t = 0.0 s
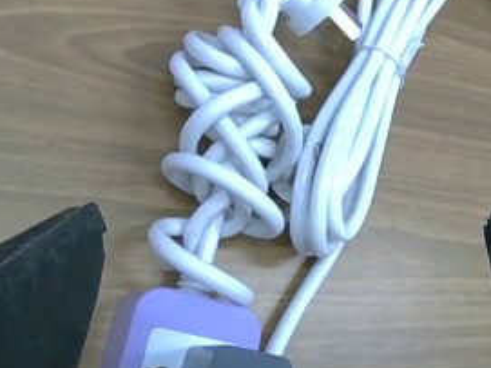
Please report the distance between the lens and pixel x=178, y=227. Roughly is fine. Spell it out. two hundred eighty-six millimetres
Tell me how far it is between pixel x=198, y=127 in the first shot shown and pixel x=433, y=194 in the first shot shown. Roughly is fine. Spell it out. one hundred forty millimetres
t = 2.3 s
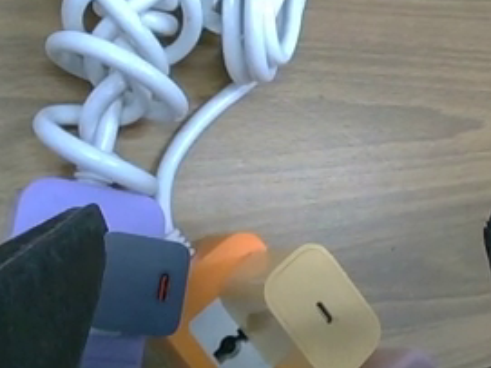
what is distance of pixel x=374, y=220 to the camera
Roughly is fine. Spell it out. three hundred twenty-two millimetres
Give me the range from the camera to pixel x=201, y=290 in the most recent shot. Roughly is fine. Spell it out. two hundred fifty-three millimetres
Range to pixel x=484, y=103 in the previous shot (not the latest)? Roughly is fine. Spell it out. three hundred seventy-seven millimetres
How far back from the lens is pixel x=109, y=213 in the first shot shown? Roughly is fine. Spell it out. two hundred ninety-three millimetres
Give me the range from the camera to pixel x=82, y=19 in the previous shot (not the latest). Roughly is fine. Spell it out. three hundred six millimetres
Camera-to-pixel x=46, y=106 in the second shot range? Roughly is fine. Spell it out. two hundred seventy-four millimetres
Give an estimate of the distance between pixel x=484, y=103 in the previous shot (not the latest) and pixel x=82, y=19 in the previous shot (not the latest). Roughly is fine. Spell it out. two hundred fourteen millimetres
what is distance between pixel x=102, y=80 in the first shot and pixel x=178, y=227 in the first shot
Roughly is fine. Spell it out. seventy-one millimetres
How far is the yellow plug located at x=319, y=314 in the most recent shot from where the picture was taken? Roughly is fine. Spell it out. two hundred twenty-six millimetres
